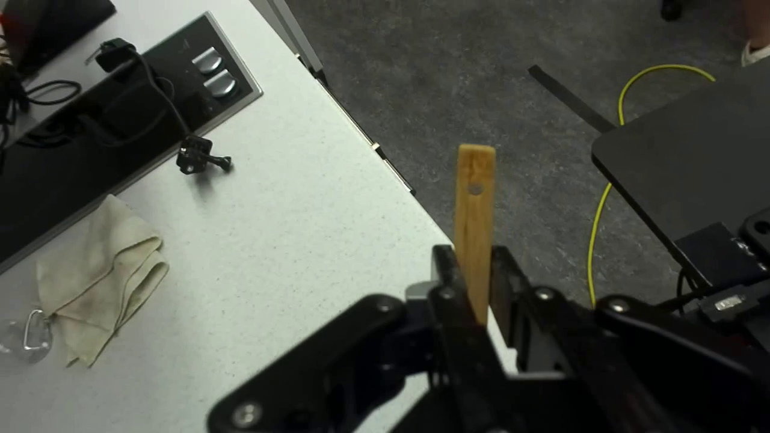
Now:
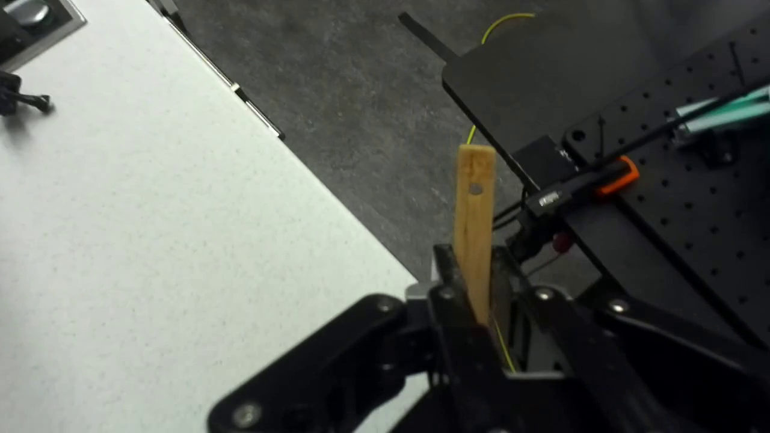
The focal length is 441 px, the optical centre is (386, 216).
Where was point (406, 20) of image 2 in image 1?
[537, 73]
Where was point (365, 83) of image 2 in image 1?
[491, 136]
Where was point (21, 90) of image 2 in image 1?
[211, 152]
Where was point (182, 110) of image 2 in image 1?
[337, 175]
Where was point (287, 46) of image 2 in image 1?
[416, 99]
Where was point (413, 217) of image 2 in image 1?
[534, 275]
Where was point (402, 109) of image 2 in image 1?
[528, 163]
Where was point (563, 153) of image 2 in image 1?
[742, 245]
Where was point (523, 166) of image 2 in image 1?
[689, 257]
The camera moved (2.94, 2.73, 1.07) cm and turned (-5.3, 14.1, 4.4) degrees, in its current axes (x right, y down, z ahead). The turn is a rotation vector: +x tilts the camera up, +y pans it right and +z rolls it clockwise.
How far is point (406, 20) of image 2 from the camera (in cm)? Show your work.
In image 1: (537, 73)
Lens distortion: small
With the camera's turn undone = (537, 73) rotated by (5.3, -14.1, -4.4) degrees = (414, 28)
Disparity in x = 414 - 406 = 8 px, too small to triangulate
Depth ≈ 173.6 cm
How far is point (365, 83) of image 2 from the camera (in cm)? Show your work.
In image 1: (491, 136)
Lens distortion: small
With the camera's turn undone = (491, 136) rotated by (5.3, -14.1, -4.4) degrees = (374, 92)
Disparity in x = 374 - 365 = 9 px, too small to triangulate
Depth ≈ 164.3 cm
